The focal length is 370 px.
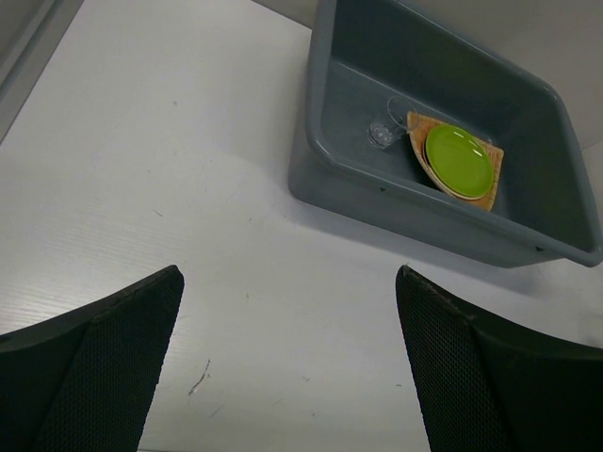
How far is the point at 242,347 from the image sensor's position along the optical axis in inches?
16.62

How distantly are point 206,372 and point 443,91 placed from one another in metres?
0.64

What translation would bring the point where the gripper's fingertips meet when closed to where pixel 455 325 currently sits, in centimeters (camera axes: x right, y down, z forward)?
(4.3, 0.7, -6.0)

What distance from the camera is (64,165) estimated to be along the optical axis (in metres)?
0.41

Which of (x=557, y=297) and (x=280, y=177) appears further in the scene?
(x=557, y=297)

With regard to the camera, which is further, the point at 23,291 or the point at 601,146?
the point at 601,146

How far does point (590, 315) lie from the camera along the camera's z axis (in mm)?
713

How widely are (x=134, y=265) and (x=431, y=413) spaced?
374 mm

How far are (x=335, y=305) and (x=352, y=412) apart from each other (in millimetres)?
131

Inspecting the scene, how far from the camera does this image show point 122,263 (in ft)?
1.32

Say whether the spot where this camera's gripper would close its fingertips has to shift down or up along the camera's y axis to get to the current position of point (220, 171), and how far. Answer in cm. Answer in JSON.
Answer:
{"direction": "up", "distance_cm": 9.4}

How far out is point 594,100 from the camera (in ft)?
2.57

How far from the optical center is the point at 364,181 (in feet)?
1.36

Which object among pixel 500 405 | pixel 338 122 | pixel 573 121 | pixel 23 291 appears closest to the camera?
pixel 500 405

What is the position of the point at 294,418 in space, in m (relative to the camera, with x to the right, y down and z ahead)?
(-0.008, 0.215, 0.418)

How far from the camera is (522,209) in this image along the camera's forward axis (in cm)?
68.0

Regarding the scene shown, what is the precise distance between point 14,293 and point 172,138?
0.25 m

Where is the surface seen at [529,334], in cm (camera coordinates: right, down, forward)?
(5.0, 2.3, 8.0)

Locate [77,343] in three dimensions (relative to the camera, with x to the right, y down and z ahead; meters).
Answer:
(-0.049, 0.025, 0.080)

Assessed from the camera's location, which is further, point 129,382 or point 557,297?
point 557,297

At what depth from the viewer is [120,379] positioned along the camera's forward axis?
0.321ft

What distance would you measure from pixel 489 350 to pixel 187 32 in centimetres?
62.3

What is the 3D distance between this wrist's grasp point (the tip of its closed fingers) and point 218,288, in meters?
0.31

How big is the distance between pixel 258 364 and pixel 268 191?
227 mm

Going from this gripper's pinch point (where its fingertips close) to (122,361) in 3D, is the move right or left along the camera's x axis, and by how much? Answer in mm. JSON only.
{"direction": "left", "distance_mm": 42}

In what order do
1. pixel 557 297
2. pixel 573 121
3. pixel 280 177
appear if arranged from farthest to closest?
pixel 573 121, pixel 557 297, pixel 280 177

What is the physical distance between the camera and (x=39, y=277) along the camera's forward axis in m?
0.37
